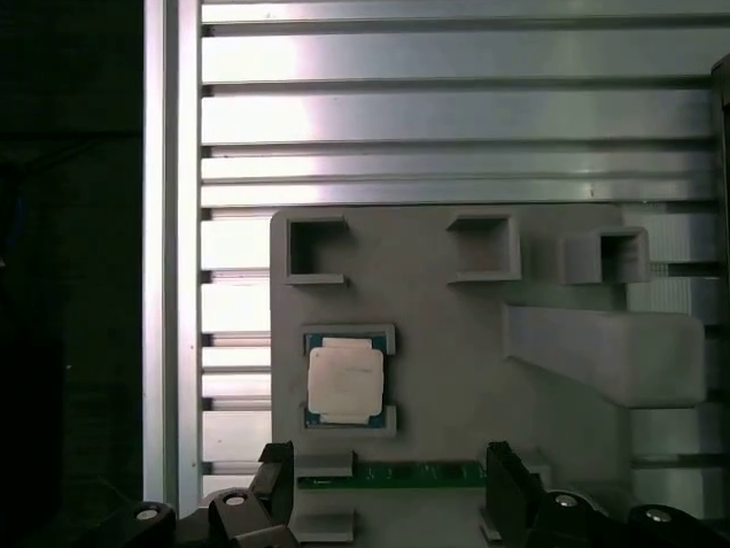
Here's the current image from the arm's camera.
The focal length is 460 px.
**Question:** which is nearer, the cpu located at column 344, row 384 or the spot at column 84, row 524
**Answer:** the cpu located at column 344, row 384

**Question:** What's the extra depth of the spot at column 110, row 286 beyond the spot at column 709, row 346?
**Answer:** about 84.3 cm

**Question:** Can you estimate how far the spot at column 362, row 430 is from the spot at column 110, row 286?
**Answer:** about 107.2 cm

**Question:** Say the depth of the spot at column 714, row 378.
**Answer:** about 28.2 cm

